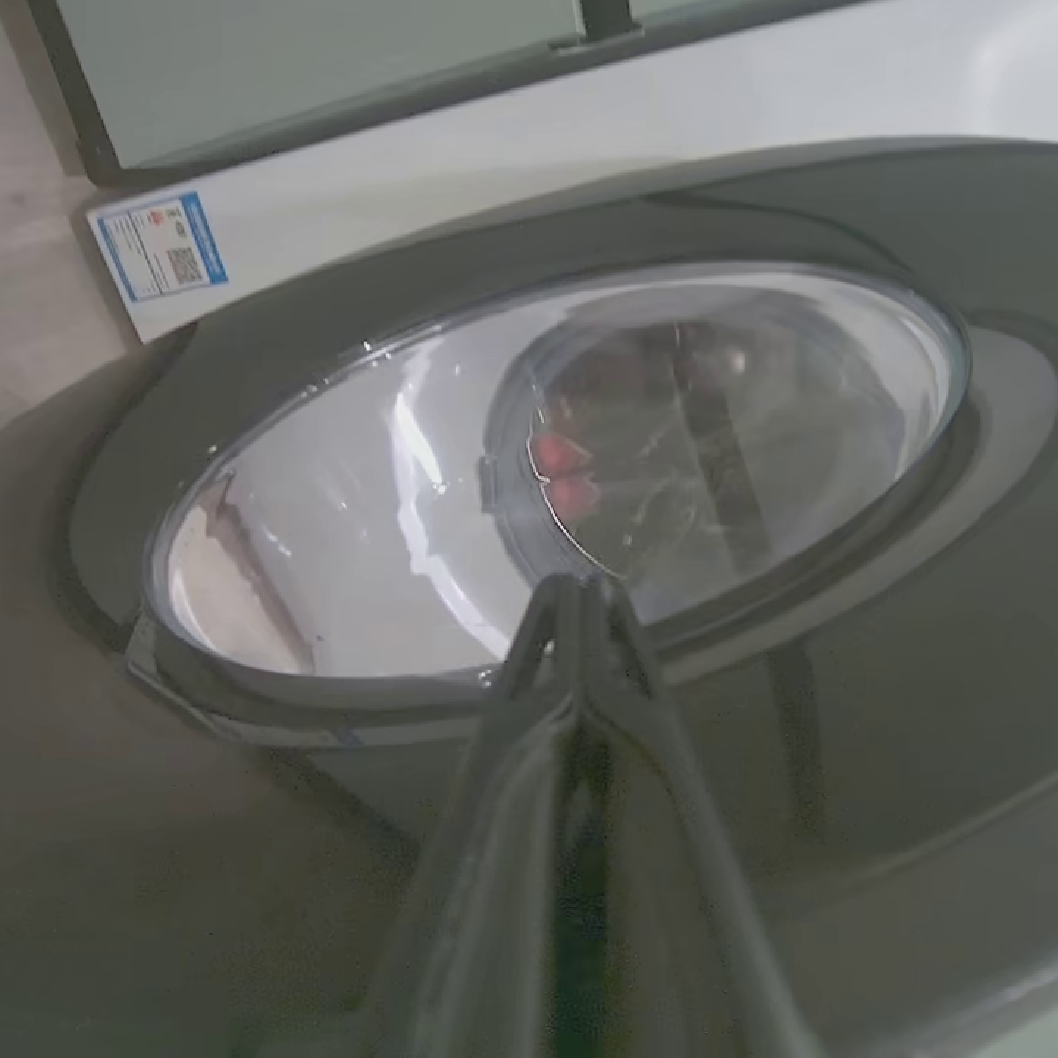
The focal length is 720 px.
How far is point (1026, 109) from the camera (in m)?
0.38
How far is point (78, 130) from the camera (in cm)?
56.0
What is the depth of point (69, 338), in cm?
60.3
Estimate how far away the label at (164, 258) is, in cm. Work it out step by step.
Actual size ~ 7.1 cm
Opposite edges: (150, 202), (173, 293)
Apparent size = sqrt((173 - 150)**2 + (293 - 202)**2) = 94 px
Depth = focal length * actual size / apparent size = 720 * 7.1 / 94 = 54.4 cm
